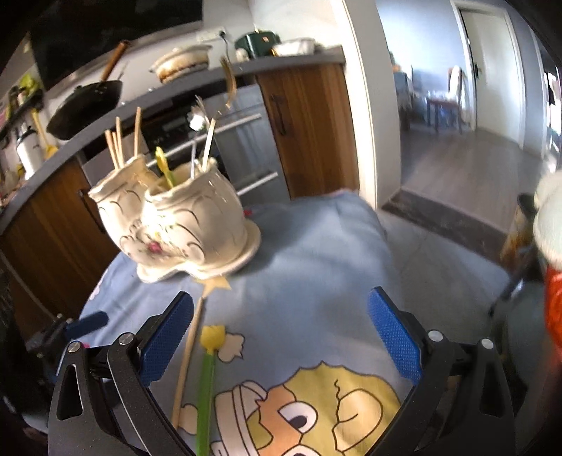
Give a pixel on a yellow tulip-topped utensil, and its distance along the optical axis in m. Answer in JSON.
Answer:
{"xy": [163, 165], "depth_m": 0.204}

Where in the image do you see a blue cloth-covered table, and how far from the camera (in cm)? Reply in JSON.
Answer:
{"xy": [316, 267], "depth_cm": 21.4}

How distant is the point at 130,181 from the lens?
180 mm

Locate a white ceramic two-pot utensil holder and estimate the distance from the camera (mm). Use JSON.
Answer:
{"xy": [176, 221], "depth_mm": 175}

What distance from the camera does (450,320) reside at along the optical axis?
0.520 metres

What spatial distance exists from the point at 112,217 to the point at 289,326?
20.8cm

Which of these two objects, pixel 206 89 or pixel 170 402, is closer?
pixel 170 402

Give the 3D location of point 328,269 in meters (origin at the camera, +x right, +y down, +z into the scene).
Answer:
(0.046, 0.036, 0.207)

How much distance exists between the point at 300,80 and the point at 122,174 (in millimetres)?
736

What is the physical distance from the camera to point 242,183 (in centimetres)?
70.4

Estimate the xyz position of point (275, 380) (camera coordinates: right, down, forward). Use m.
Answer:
(-0.004, 0.112, 0.135)

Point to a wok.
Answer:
(88,105)

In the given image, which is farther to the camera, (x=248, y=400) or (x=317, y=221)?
(x=317, y=221)

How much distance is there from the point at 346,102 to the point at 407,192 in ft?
2.166

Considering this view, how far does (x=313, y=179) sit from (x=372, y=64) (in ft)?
2.009

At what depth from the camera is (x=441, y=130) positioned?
196.9 centimetres

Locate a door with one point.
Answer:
(492, 70)

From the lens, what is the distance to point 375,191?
1.023 m

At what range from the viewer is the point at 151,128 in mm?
466

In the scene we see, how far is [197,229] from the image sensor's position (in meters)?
0.182

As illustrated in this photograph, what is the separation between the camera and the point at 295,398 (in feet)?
0.397

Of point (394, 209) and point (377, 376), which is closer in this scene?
point (377, 376)

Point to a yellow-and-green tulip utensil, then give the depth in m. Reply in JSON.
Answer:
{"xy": [209, 368], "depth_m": 0.151}
